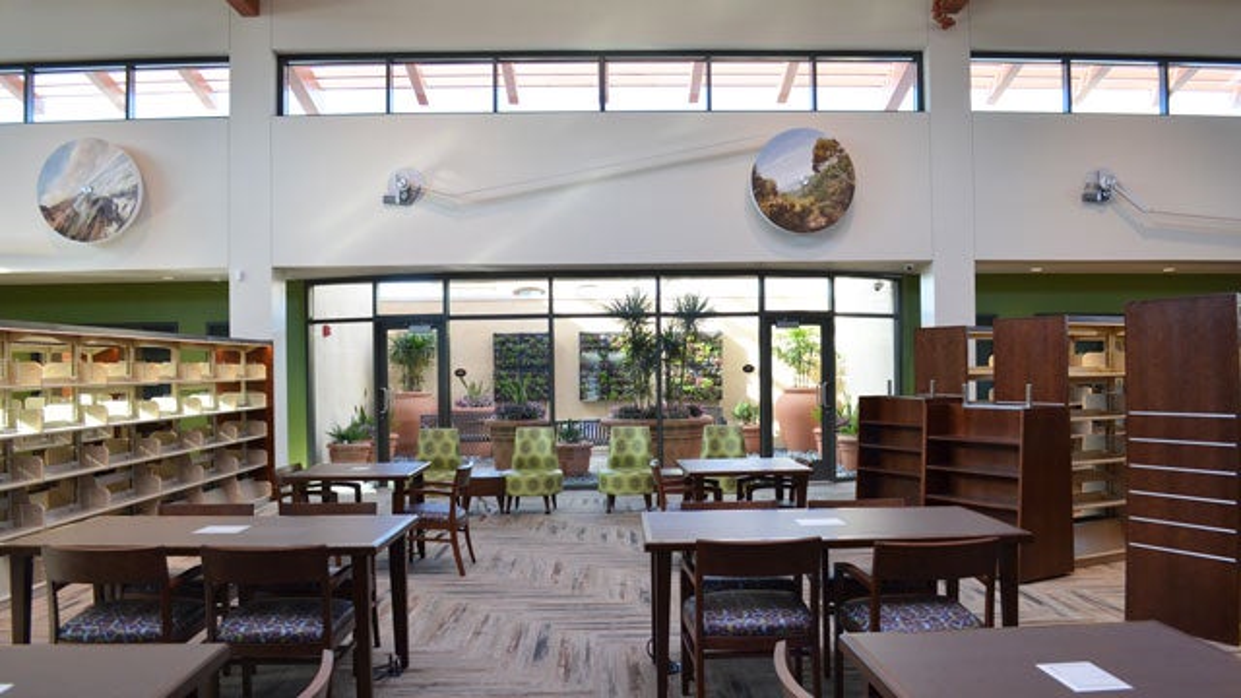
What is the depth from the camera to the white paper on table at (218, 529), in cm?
362.9
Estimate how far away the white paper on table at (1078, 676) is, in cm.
187.4
